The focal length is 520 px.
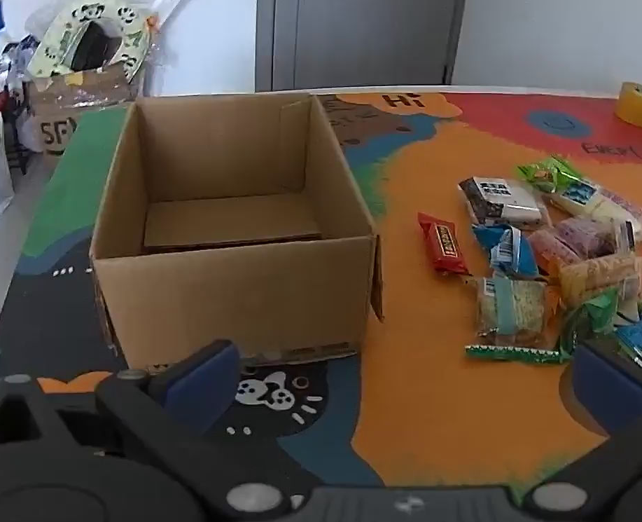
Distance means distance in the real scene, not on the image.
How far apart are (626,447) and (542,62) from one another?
5.627 ft

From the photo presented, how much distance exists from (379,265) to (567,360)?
156 millimetres

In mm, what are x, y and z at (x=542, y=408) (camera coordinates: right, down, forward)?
(137, 96, 299)

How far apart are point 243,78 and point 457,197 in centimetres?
173.1

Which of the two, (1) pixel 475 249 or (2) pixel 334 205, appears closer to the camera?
(2) pixel 334 205

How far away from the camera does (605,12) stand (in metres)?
1.150

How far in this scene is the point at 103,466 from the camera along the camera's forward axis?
6.7cm

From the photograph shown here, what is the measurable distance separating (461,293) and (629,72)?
1126 millimetres

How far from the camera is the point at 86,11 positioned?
1.402 meters

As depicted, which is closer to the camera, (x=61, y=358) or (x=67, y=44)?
(x=61, y=358)

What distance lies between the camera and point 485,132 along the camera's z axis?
60.5 cm

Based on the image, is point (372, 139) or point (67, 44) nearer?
point (372, 139)

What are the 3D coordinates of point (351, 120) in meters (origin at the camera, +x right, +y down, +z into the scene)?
(0.035, -0.167, 0.609)

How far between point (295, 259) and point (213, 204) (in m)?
0.207

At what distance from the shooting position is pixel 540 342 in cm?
33.4

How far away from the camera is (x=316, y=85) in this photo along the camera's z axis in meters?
2.104

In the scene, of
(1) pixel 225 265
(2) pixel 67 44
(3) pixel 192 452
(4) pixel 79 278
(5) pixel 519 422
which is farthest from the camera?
(2) pixel 67 44

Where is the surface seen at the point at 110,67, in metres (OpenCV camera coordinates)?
(-0.725, -0.621, 1.560)

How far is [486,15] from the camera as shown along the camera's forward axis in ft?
5.857

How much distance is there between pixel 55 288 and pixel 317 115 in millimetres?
247

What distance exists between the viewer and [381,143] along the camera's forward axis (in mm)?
569

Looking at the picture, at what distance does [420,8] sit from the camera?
77.28 inches

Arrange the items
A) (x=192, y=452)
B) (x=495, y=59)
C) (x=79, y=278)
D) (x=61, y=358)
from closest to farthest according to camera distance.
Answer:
(x=192, y=452) < (x=61, y=358) < (x=79, y=278) < (x=495, y=59)
